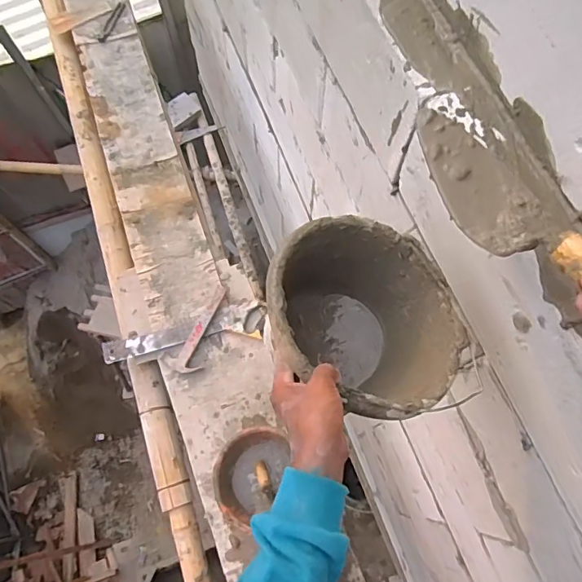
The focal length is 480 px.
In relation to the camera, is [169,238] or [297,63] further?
[169,238]

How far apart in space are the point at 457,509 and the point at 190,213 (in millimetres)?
1128

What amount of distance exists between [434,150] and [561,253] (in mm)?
161

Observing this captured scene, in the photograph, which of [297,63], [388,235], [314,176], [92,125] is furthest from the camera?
[92,125]

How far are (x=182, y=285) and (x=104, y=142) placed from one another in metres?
0.605

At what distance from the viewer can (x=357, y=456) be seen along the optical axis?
2.076m

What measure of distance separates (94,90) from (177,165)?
434 mm

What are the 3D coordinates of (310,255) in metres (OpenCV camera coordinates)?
(0.027, -0.049, 0.671)

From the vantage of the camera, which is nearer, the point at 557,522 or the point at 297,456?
the point at 297,456

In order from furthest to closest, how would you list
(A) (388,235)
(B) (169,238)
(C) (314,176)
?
(B) (169,238) > (C) (314,176) > (A) (388,235)

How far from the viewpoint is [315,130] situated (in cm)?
109.3

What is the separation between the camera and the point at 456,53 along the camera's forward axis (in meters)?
0.644

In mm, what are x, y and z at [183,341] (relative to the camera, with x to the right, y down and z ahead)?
(-316, 148, 1428)

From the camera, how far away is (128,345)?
1426mm

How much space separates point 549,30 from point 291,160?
3.228ft

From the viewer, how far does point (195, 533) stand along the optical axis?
1.319m

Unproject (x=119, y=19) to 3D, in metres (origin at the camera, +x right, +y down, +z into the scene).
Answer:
(-0.629, -0.993, 1.774)

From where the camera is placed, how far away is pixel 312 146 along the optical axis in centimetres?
117.4

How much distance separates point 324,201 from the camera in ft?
4.130

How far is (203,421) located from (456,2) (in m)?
1.134

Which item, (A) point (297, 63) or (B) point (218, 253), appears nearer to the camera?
(A) point (297, 63)

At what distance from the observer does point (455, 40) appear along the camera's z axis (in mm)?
643

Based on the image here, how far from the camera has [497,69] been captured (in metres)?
0.596
